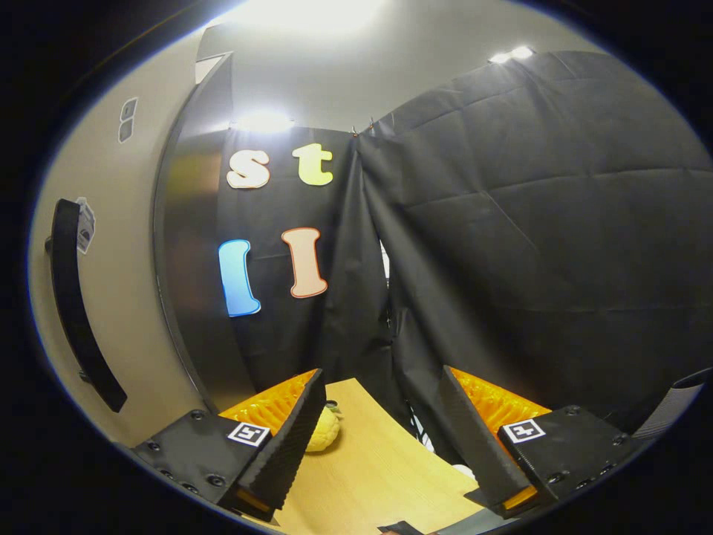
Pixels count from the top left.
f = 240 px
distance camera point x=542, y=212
In camera coordinates, point x=542, y=212 has a depth of 41.8 centimetres.
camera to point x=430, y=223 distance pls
The camera depth at point x=430, y=223 is 73.8 centimetres.
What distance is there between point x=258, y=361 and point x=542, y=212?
The direct distance between point x=258, y=361 and point x=542, y=212 works out to 105.5 centimetres.
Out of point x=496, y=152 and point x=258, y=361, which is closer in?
Comparing point x=496, y=152 with point x=258, y=361, the nearer to the camera is point x=496, y=152.
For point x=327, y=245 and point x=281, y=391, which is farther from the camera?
Of point x=327, y=245 and point x=281, y=391, the one sitting further away is point x=327, y=245.
